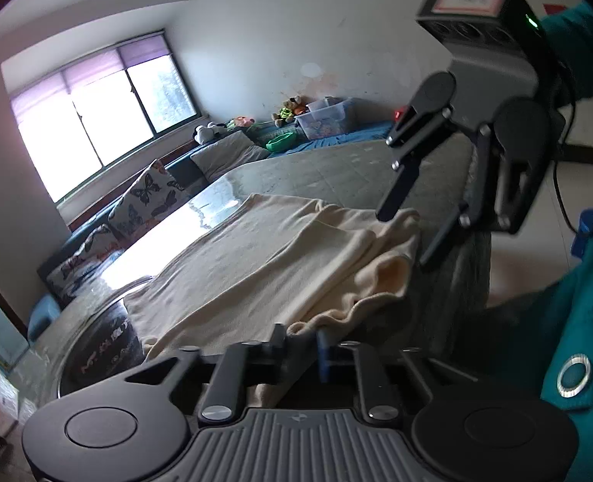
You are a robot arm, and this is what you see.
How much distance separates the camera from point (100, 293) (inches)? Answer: About 17.6 inches from the camera.
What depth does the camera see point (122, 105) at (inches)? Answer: Estimated at 92.6 inches.
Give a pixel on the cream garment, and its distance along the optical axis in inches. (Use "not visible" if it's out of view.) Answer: (268, 260), 10.7 inches
